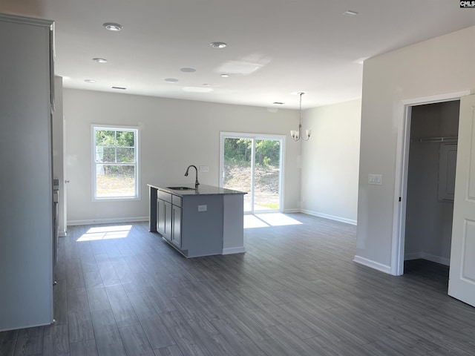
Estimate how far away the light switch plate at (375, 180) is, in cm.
439.5
